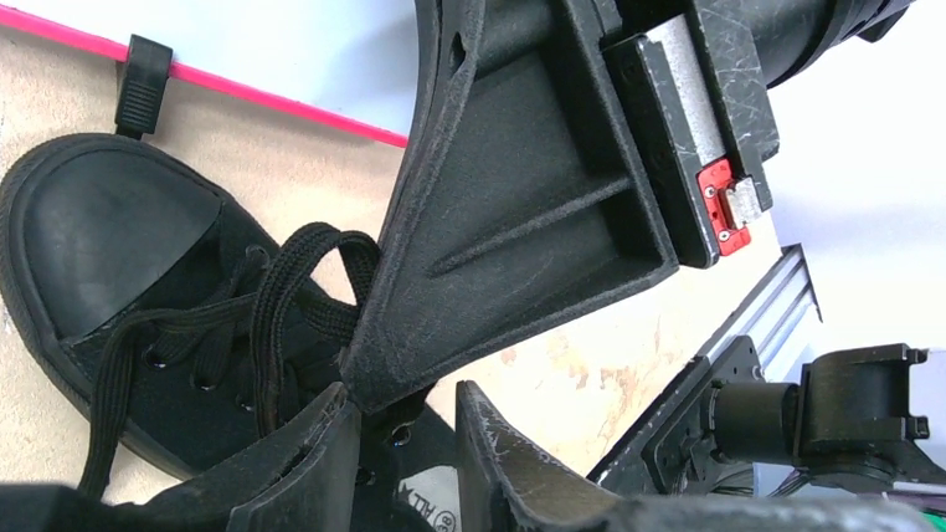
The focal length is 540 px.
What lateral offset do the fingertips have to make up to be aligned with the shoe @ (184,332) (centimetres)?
left by 7.3
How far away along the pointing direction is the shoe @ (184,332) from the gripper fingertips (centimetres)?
2.7
